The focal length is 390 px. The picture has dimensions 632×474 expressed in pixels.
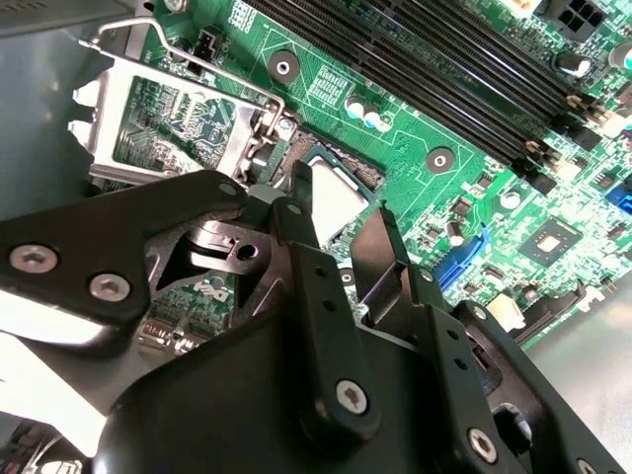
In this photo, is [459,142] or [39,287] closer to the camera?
[39,287]

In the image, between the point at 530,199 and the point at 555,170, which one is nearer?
the point at 555,170

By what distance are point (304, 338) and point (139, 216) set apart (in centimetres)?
4.4

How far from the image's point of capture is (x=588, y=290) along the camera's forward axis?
19.8cm

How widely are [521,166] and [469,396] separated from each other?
0.110 meters

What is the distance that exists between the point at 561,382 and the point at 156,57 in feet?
0.883

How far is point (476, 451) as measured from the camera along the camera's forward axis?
0.065 metres

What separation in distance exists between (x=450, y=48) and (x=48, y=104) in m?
0.133

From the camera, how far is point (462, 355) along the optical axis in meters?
0.090

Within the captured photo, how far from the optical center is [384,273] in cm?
13.1

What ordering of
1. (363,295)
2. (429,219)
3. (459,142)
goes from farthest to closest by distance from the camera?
(429,219) → (459,142) → (363,295)

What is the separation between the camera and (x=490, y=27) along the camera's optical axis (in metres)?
0.132

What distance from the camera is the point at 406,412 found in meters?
0.075

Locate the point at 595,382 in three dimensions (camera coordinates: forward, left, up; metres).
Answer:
(0.226, -0.164, -0.086)

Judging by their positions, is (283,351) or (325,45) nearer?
(283,351)

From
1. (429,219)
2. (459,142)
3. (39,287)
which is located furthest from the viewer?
(429,219)

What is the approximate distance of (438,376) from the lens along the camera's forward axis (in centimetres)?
8.1

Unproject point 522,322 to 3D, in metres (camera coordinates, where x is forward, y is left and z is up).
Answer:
(0.200, -0.107, -0.045)

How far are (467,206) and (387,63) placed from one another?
0.074m

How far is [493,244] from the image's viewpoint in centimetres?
18.8

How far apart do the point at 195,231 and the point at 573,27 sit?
0.449ft

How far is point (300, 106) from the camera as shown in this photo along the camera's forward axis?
0.508 feet

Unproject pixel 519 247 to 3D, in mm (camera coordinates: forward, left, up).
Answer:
(187, -99, -6)
